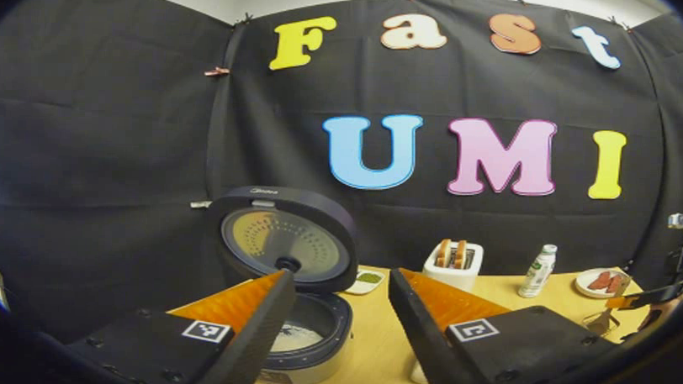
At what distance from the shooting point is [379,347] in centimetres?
46.9

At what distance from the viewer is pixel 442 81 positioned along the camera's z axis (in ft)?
2.63

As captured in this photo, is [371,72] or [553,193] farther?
[371,72]

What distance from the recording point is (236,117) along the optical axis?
1.14 m

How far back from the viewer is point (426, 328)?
3.65 inches

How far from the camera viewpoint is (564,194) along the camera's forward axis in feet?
2.28

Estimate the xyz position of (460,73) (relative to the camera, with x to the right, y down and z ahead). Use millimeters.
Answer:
(412, -452, 769)

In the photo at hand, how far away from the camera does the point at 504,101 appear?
732mm

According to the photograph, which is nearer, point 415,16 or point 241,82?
point 415,16

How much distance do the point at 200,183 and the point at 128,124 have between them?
0.48 metres

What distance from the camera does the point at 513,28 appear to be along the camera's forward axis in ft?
2.12

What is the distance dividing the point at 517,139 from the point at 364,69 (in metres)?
0.63

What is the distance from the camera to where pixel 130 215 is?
845 millimetres

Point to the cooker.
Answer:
(308, 331)

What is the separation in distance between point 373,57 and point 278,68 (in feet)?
1.45

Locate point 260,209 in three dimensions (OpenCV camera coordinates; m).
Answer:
(-0.113, 0.029, 0.363)

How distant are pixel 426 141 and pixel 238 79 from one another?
3.100 ft

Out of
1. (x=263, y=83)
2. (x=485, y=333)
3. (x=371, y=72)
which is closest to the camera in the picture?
(x=485, y=333)
